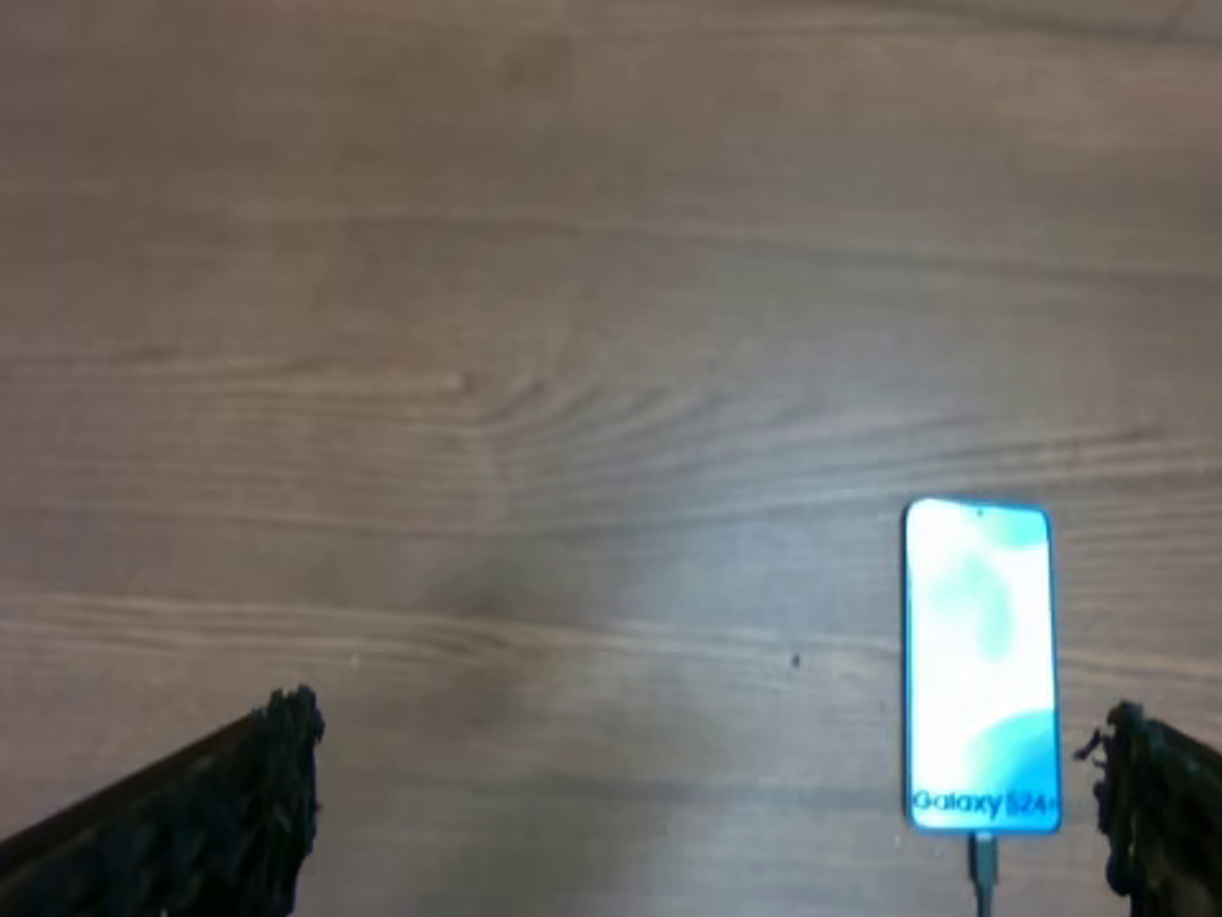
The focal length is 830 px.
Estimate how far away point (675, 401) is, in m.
0.431
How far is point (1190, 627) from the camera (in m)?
0.427
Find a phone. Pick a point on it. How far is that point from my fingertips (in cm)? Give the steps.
Where the fingertips would meet: pixel (709, 752), depth ≈ 9.5 cm
Phone: pixel (978, 546), depth ≈ 41.9 cm
Ahead = object depth - fingertip depth = 41.9 - 9.5 = 32.4 cm
Right of the fingertips ≈ 13.3 cm
Down from the fingertips ≈ 1.0 cm
Distance = √(ahead² + right² + down²) = √(32.4² + 13.3² + 1.0²) = 35.0 cm
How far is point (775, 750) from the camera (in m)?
0.395
